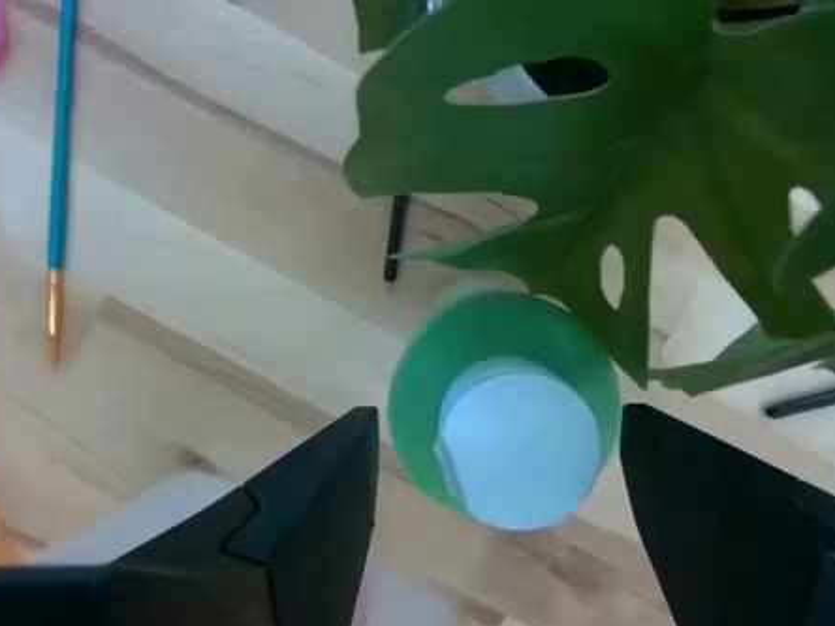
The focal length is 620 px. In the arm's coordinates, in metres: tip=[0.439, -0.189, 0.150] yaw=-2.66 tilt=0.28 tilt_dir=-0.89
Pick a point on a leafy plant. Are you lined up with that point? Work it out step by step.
Leafy plant: at (758, 170)
Spot straight below the gripper: (513, 438)
Offset right in the image: about 0.034 m
Offset up in the image: about 0.044 m
Image right, in the arm's axes = (cos(yaw), sin(yaw)) = (cos(-2.66), sin(-2.66)) = (-0.886, -0.463)
Image up, in the arm's axes = (-sin(yaw), cos(yaw)) = (0.463, -0.886)
Move = offset right * image right + offset up * image up = 0.034 * (-0.886, -0.463) + 0.044 * (0.463, -0.886) = (-0.010, -0.055) m
Goal = tip + move = (0.439, -0.189) + (-0.010, -0.055) = (0.429, -0.244) m
Distance to move = sqrt((-0.010)^2 + (-0.055)^2) = 0.056 m
Lined up (within 0.02 m)? 0.056 >= 0.02, so no
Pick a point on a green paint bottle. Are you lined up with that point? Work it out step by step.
Green paint bottle: at (504, 423)
Spot straight below the gripper: (513, 438)
Offset right in the image: about -0.002 m
Offset up in the image: about 0.005 m
Image right, in the arm's axes = (cos(yaw), sin(yaw)) = (cos(-2.66), sin(-2.66)) = (-0.886, -0.463)
Image up, in the arm's axes = (-sin(yaw), cos(yaw)) = (0.463, -0.886)
Move = offset right * image right + offset up * image up = -0.002 * (-0.886, -0.463) + 0.005 * (0.463, -0.886) = (0.004, -0.004) m
Goal = tip + move = (0.439, -0.189) + (0.004, -0.004) = (0.443, -0.193) m
Distance to move = sqrt(0.004^2 + (-0.004)^2) = 0.006 m
Lined up (within 0.02 m)? 0.006 < 0.02, so yes
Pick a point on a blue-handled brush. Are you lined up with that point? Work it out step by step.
Blue-handled brush: at (59, 170)
Spot straight below the gripper: (513, 438)
Offset right in the image: about -0.186 m
Offset up in the image: about 0.074 m
Image right, in the arm's axes = (cos(yaw), sin(yaw)) = (cos(-2.66), sin(-2.66)) = (-0.886, -0.463)
Image up, in the arm's axes = (-sin(yaw), cos(yaw)) = (0.463, -0.886)
Move = offset right * image right + offset up * image up = -0.186 * (-0.886, -0.463) + 0.074 * (0.463, -0.886) = (0.199, 0.021) m
Goal = tip + move = (0.439, -0.189) + (0.199, 0.021) = (0.638, -0.168) m
Distance to move = sqrt(0.199^2 + 0.021^2) = 0.200 m
Lined up (within 0.02 m)? 0.200 >= 0.02, so no
